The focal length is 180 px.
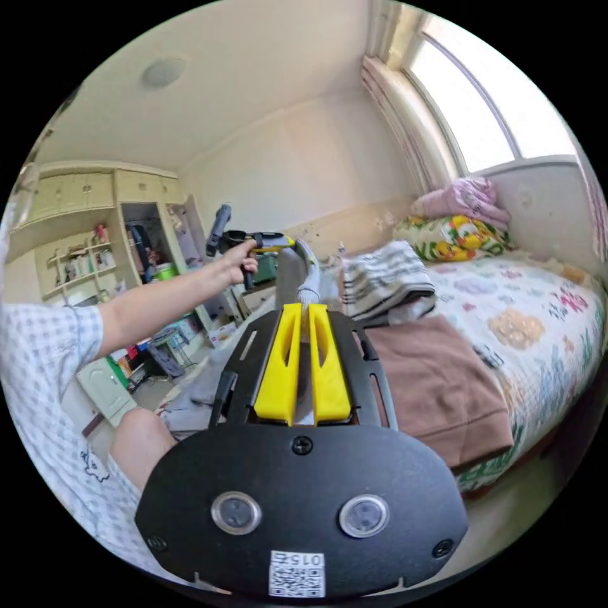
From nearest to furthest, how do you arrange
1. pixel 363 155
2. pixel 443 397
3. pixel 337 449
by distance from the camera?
pixel 337 449, pixel 443 397, pixel 363 155

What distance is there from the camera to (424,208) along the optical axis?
65.90 inches

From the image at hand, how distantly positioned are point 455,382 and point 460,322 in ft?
1.142

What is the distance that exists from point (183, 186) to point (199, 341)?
12.374ft

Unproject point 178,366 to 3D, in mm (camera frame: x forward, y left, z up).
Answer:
(2492, 2181, -981)

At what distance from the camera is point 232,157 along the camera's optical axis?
2832 mm

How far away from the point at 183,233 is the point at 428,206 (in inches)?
190.06

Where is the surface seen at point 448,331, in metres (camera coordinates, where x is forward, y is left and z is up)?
(0.488, -0.479, -0.078)

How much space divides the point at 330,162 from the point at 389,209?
1.428m

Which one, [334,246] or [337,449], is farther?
[334,246]

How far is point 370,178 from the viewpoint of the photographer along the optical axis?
2698 millimetres

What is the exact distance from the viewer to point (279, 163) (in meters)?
2.823

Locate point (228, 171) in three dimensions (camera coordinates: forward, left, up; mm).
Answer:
(2965, 1665, 2918)

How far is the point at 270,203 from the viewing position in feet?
10.421

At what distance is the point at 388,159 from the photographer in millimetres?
2470

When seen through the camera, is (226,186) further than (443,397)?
Yes

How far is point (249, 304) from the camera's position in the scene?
324.5 cm

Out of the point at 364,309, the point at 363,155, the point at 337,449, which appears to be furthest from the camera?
the point at 363,155

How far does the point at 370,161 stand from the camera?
256.3 centimetres

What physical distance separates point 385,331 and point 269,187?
360.1cm

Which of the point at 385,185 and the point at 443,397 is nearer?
the point at 443,397

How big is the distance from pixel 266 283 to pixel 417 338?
10.128 feet

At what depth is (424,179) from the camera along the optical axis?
1985 mm
